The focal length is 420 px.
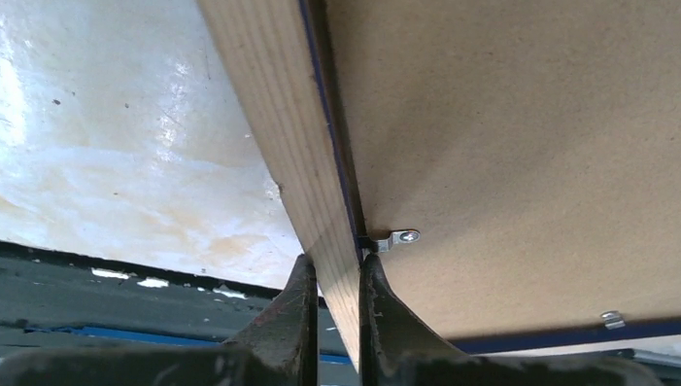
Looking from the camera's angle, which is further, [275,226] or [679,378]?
[679,378]

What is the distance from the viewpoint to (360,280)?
12.1 centimetres

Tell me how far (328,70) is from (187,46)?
30mm

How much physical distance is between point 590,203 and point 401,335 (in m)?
0.095

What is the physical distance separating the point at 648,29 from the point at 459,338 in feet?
0.585

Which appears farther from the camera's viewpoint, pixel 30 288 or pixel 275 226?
pixel 30 288

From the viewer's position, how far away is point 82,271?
0.545 ft

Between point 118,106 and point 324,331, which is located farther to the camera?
point 118,106

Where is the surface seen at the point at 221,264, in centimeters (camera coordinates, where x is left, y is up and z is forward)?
(4.7, -2.9, 16.9)

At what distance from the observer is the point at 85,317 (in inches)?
7.78

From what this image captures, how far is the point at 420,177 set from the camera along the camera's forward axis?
122 millimetres

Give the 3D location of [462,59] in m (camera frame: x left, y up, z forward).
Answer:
(-0.027, 0.030, 0.093)

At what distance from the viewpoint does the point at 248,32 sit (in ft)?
0.255

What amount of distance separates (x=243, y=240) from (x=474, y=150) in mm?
88

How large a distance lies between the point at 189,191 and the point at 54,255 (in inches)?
2.78

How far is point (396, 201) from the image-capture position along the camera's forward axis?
0.430 feet

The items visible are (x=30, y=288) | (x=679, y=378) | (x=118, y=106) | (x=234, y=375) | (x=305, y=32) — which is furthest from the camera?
(x=679, y=378)

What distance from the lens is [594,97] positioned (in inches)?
4.00

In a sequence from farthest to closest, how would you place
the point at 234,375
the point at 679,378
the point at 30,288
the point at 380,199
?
the point at 679,378
the point at 30,288
the point at 380,199
the point at 234,375

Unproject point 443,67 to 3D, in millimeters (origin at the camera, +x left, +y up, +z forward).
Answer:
(-23, 28, 94)

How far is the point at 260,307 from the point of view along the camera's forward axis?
201mm

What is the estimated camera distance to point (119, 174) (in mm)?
123

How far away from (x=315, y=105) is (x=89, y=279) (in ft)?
0.447
